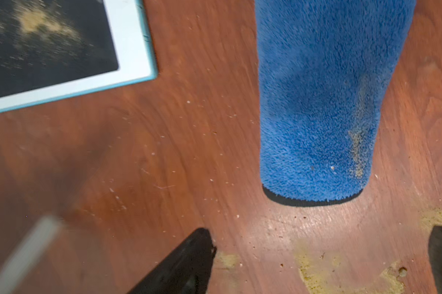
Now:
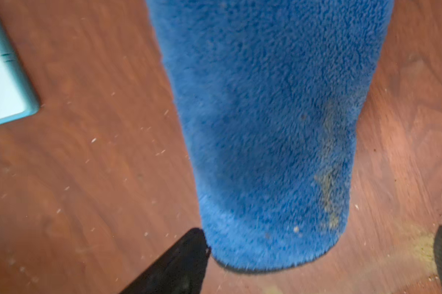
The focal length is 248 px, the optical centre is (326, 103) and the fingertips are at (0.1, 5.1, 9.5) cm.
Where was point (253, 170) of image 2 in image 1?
[309, 115]
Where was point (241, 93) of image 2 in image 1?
[309, 60]
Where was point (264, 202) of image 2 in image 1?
[313, 140]
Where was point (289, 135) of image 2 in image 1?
[336, 93]
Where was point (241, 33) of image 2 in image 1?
[315, 23]
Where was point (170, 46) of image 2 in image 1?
[267, 30]
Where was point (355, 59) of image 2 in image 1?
[384, 48]
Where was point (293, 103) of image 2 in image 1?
[341, 70]
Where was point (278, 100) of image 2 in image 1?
[332, 67]
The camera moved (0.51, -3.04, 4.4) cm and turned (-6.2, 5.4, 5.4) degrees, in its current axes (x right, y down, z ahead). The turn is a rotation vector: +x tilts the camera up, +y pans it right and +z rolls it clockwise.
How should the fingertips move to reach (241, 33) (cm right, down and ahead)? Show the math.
Match in image 1: (315, 23)
Lens distortion: small
Without the rotation = (315, 23) rotated by (6.2, -5.4, -5.4) degrees = (281, -6)
Parallax in x = 281 - 241 = 40 px
Pixels from centre = 281 - 326 = -45 px
Depth = (focal length * move right - pixels from centre * move ahead) / parallax = (248 * 0.51 - (-45) * 4.4) / 40 = (126.48 - (-198)) / 40 = 324.48 / 40 = 8.1 cm
Right of the camera ≈ -2.8 cm
Down from the camera ≈ -2.1 cm
From the fingertips = (right, down, depth) - fingertips = (-2.8, -2.1, 8.1) - (0.1, 5.1, 9.5) = (-2.9, -7.2, -1.4) cm
If I closed now, would that point be between the fingertips? no
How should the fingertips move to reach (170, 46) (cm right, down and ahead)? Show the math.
Match in image 1: (267, 30)
Lens distortion: small
Without the rotation = (267, 30) rotated by (6.2, -5.4, -5.4) degrees = (230, 5)
Parallax in x = 230 - 170 = 60 px
Pixels from centre = 230 - 326 = -96 px
Depth = (focal length * move right - pixels from centre * move ahead) / parallax = (248 * 0.51 - (-96) * 4.4) / 60 = (126.48 - (-422.4)) / 60 = 548.88 / 60 = 9.1 cm
Right of the camera = (x - centre x) * depth / focal length = (170 - 326) * 9.1 / 248 = -5.7 cm
Down from the camera = (y - centre y) * depth / focal length = (46 - 103) * 9.1 / 248 = -2.1 cm
From the fingertips = (right, down, depth) - fingertips = (-5.7, -2.1, 9.1) - (0.1, 5.1, 9.5) = (-5.8, -7.2, -0.4) cm
If I closed now, would that point be between the fingertips? no
